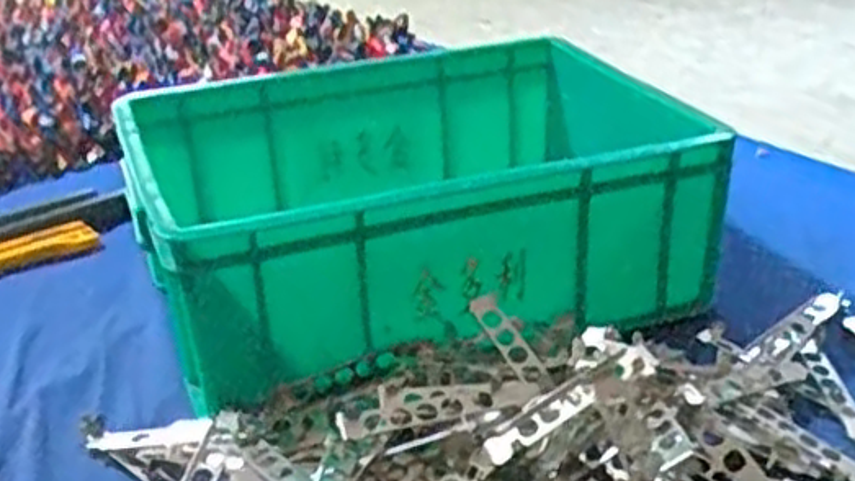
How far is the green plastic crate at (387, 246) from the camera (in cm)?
81.4
